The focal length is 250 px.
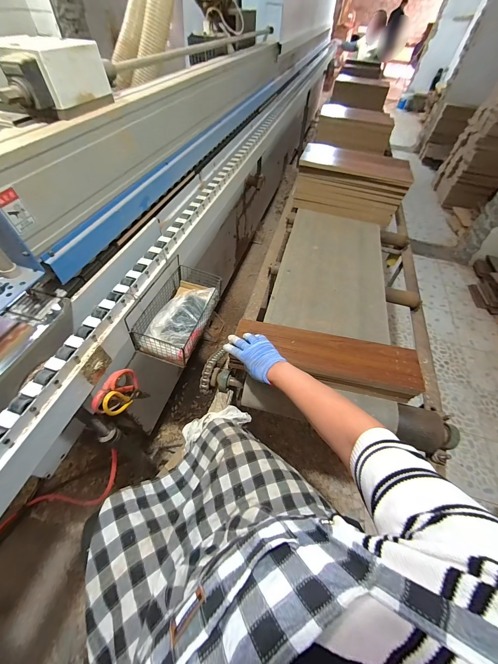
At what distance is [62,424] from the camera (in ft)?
1.540

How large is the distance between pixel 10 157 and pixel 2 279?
0.681ft

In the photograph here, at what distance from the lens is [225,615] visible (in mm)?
235

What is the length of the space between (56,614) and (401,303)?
1682 millimetres

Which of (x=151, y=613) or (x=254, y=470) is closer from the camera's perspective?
(x=151, y=613)

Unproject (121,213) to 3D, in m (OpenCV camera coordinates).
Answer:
(-0.326, -0.304, 0.649)

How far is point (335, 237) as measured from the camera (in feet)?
3.775

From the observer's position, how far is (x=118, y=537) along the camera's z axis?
46.3 centimetres

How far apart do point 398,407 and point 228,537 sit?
50.3cm

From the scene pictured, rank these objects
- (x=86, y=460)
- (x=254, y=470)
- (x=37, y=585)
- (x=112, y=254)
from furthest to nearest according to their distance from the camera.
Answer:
(x=86, y=460), (x=37, y=585), (x=112, y=254), (x=254, y=470)

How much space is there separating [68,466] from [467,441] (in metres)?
2.038

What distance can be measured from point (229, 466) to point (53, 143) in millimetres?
707

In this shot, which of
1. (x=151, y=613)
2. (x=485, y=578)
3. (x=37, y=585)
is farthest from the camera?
(x=37, y=585)

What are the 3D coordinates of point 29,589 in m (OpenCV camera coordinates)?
(-0.799, 0.935, 0.924)

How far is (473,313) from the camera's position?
6.761 ft

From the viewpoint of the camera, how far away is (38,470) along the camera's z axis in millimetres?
572

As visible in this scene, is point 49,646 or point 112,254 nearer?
point 112,254

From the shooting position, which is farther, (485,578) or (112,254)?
(112,254)

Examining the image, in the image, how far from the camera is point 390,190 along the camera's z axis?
1.126 m

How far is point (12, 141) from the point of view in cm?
41.2

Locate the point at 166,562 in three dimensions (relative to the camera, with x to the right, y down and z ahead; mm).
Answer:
(-144, 404, 445)

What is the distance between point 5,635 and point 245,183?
2.186m

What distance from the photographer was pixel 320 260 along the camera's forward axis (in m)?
1.022
